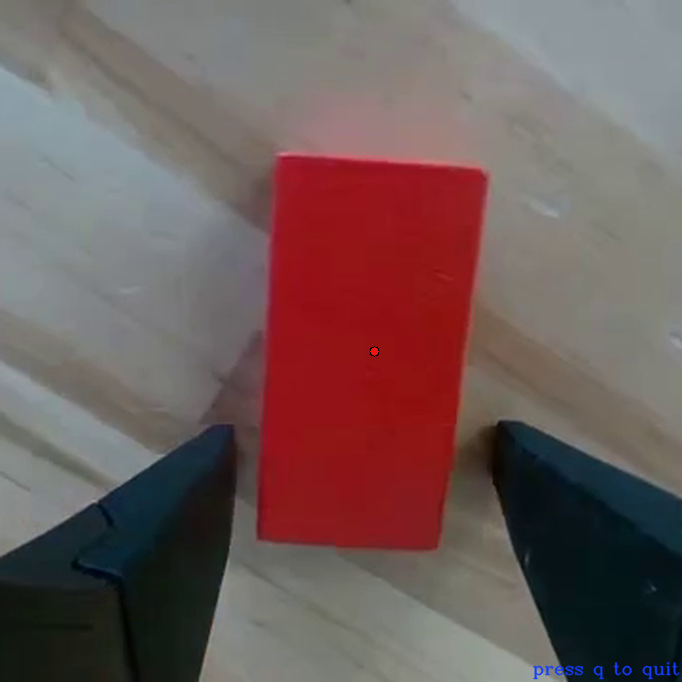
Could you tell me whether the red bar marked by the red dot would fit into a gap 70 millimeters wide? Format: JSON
{"result": true}
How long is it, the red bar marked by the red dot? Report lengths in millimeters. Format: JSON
{"result_mm": 60}
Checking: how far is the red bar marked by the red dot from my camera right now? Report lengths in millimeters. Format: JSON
{"result_mm": 90}
